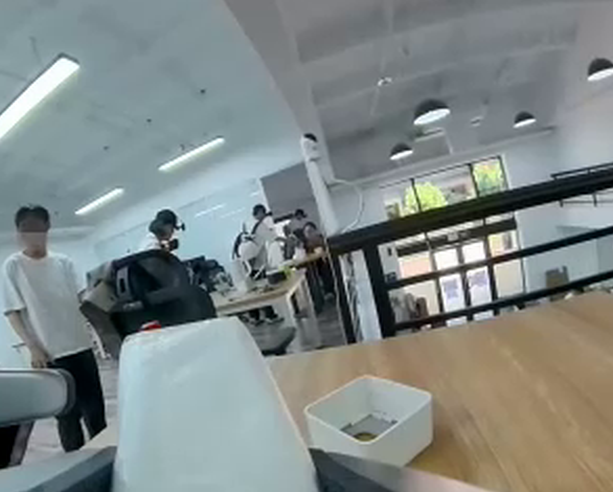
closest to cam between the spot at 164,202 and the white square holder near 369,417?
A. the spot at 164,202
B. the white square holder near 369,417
B. the white square holder near 369,417
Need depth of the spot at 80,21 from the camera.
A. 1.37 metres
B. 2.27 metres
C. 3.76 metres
B. 2.27 metres
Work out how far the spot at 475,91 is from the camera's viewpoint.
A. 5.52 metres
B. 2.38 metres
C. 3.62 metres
A. 5.52 metres
